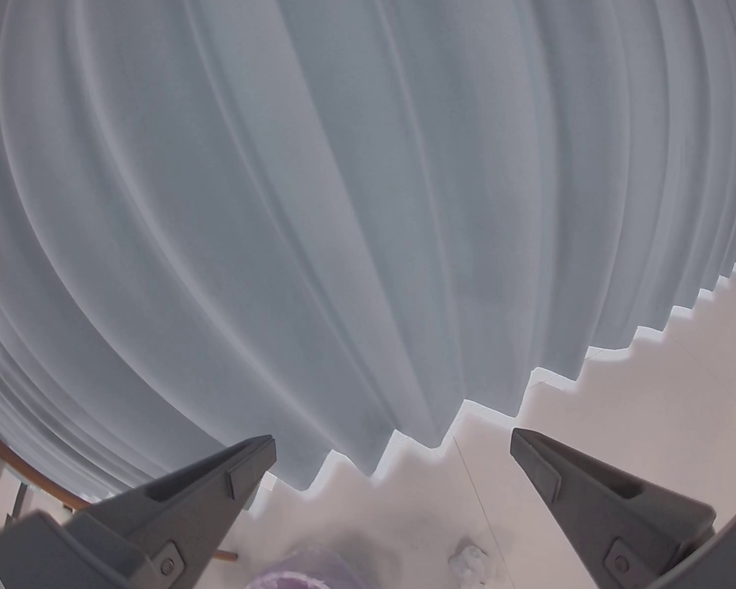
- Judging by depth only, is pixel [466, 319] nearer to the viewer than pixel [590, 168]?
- Nope.
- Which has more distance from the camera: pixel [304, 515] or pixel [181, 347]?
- Pixel [304, 515], it's more distant.
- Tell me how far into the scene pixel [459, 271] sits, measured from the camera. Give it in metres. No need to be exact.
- Approximately 0.36 metres.
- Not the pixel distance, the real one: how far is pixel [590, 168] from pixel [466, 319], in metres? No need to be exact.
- About 0.30 metres, straight-line.
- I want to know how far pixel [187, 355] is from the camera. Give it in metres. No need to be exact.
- Maybe 0.37 metres.
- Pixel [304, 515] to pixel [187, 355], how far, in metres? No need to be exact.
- I'd say 0.50 metres.
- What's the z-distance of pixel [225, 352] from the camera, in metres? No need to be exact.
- I'd say 0.42 metres.
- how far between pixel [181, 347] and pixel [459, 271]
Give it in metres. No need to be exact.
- Best guess: 0.45 metres.
